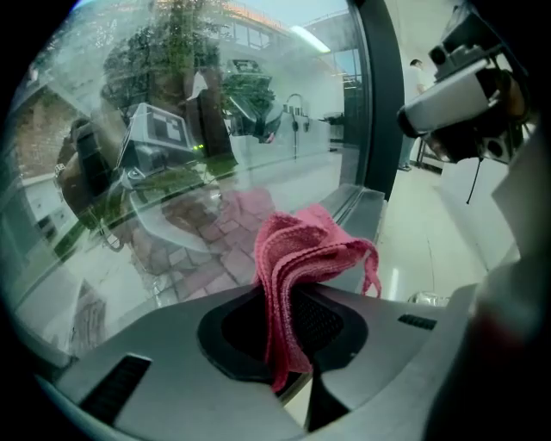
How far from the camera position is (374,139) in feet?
0.968

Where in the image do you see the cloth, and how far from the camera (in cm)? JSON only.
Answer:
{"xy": [301, 258], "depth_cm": 9.5}

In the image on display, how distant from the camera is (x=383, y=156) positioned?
299 millimetres

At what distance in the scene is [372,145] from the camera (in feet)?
1.010

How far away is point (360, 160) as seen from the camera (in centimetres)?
35.1

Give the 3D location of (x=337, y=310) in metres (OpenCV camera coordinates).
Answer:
(0.032, 0.048, 0.055)

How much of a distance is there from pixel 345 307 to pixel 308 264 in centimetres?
4.3

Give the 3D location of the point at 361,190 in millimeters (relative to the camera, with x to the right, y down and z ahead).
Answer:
(267, -85, 364)

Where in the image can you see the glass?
[155,112]

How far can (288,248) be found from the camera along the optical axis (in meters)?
0.098

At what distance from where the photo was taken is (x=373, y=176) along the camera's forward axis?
0.346 m

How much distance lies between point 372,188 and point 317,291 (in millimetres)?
429

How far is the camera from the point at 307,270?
0.094 m

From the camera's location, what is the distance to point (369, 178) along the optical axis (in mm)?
357
